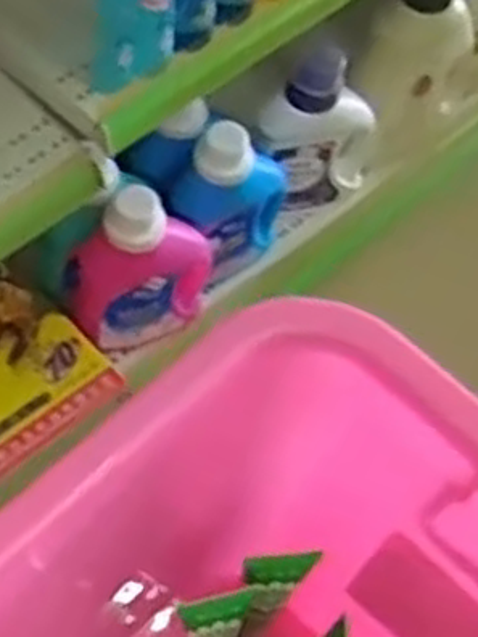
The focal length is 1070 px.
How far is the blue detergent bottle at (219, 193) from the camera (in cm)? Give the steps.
Endpoints: (200, 135), (259, 259)
Real size ≈ 14.4 cm
Size in the image = √((259 − 200)² + (259 − 135)²) = 137 px
Depth = focal length × real size ÷ size in the image = 1070 × 14.4 ÷ 137 = 112.5 cm
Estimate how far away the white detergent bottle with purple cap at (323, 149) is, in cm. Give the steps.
Endpoints: (313, 48), (312, 214)
Real size ≈ 18.4 cm
Size in the image = √((313 − 312)² + (214 − 48)²) = 166 px
Depth = focal length × real size ÷ size in the image = 1070 × 18.4 ÷ 166 = 118.6 cm
